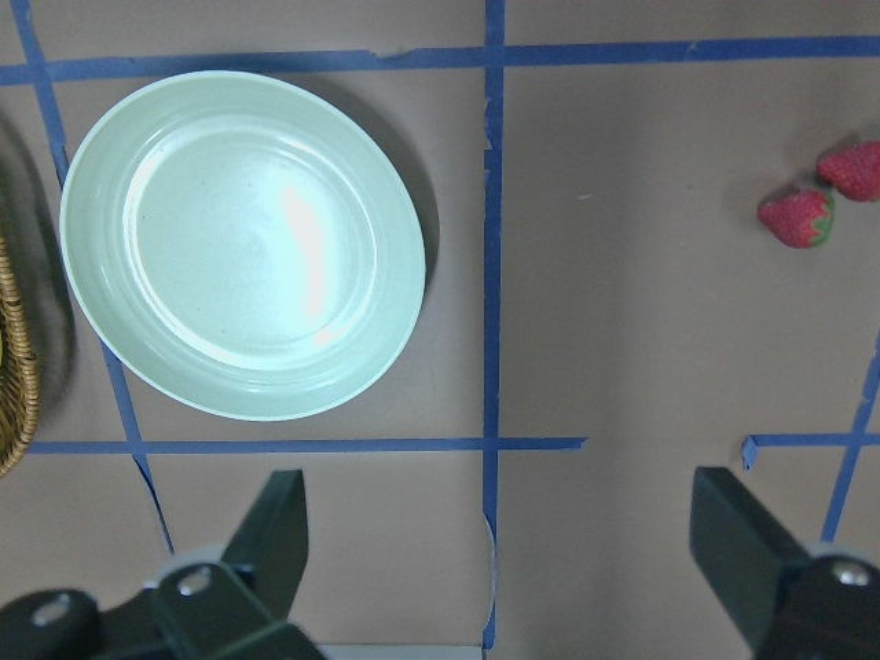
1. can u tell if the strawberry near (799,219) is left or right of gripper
Right.
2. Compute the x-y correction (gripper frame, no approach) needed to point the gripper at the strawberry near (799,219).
Right 16.4 cm, up 5.8 cm.
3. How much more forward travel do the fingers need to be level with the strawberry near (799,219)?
19.2 cm.
